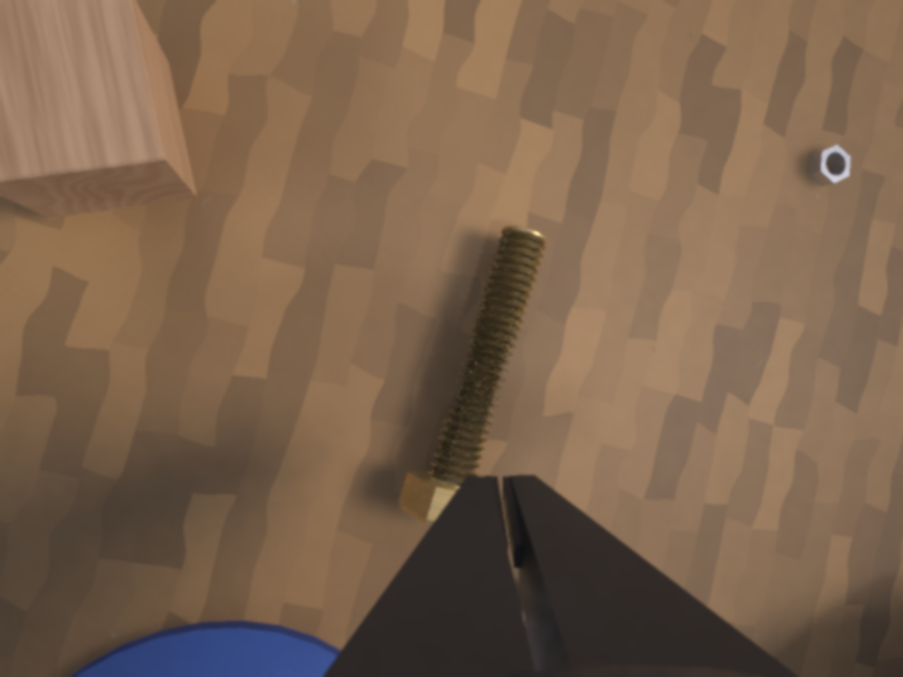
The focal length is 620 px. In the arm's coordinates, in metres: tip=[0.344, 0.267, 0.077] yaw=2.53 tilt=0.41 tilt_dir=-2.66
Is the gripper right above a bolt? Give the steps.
Bolt: pixel (480, 374)
Spot straight below the gripper: (458, 453)
Error right in the picture ~ 0.005 m
Error up in the picture ~ 0.019 m
Picture right, in the arm's axes = (cos(yaw), sin(yaw)) = (cos(2.53), sin(2.53)) = (-0.819, 0.574)
Picture up, in the arm's axes = (-sin(yaw), cos(yaw)) = (-0.574, -0.819)
Move = error right * picture right + error up * picture up = 0.005 * (-0.819, 0.574) + 0.019 * (-0.574, -0.819) = (-0.015, -0.013) m
Goal = tip + move = (0.344, 0.267) + (-0.015, -0.013) = (0.329, 0.254) m
Length of the move = sqrt((-0.015)**2 + (-0.013)**2) = 0.01985 m
Lined up (within 0.02 m)? 0.01985 < 0.02, so yes
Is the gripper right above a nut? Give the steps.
Nut: pixel (837, 165)
Spot straight below the gripper: (458, 453)
Error right in the picture ~ 0.117 m
Error up in the picture ~ 0.076 m
Picture right, in the arm's axes = (cos(yaw), sin(yaw)) = (cos(2.53), sin(2.53)) = (-0.819, 0.574)
Picture up, in the arm's axes = (-sin(yaw), cos(yaw)) = (-0.574, -0.819)
Move = error right * picture right + error up * picture up = 0.117 * (-0.819, 0.574) + 0.076 * (-0.574, -0.819) = (-0.139, 0.005) m
Goal = tip + move = (0.344, 0.267) + (-0.139, 0.005) = (0.205, 0.272) m
Length of the move = sqrt((-0.139)**2 + 0.005**2) = 0.139 m
Lined up (within 0.02 m)? 0.139 >= 0.02, so no
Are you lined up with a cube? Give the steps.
Cube: pixel (86, 109)
Spot straight below the gripper: (458, 453)
Error right in the picture ~ -0.072 m
Error up in the picture ~ 0.070 m
Picture right, in the arm's axes = (cos(yaw), sin(yaw)) = (cos(2.53), sin(2.53)) = (-0.819, 0.574)
Picture up, in the arm's axes = (-sin(yaw), cos(yaw)) = (-0.574, -0.819)
Move = error right * picture right + error up * picture up = -0.072 * (-0.819, 0.574) + 0.070 * (-0.574, -0.819) = (0.019, -0.099) m
Goal = tip + move = (0.344, 0.267) + (0.019, -0.099) = (0.363, 0.168) m
Length of the move = sqrt(0.019**2 + (-0.099)**2) = 0.101 m
Lined up (within 0.02 m)? 0.101 >= 0.02, so no
